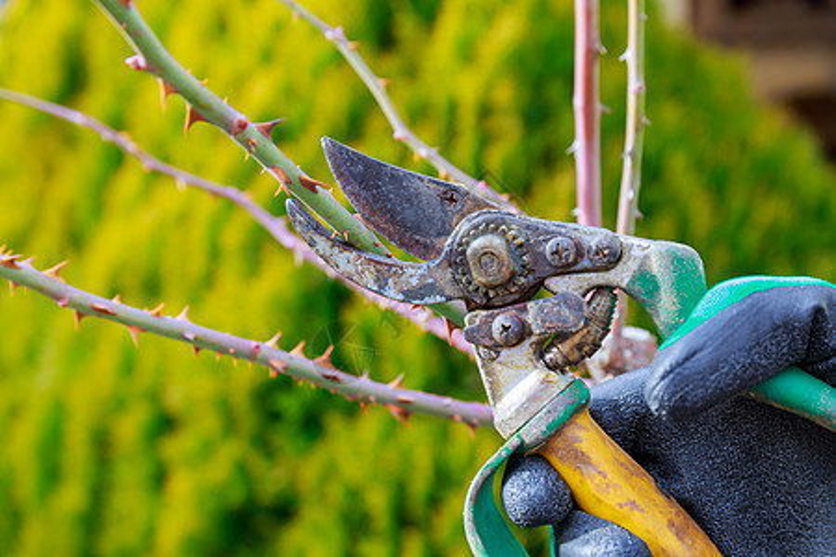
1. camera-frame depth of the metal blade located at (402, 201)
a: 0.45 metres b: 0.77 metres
a
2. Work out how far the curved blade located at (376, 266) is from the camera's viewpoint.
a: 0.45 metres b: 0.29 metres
a
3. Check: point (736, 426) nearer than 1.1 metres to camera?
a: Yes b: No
a
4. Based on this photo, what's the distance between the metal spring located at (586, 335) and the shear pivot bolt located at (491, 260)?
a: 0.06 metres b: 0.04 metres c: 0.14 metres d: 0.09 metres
b
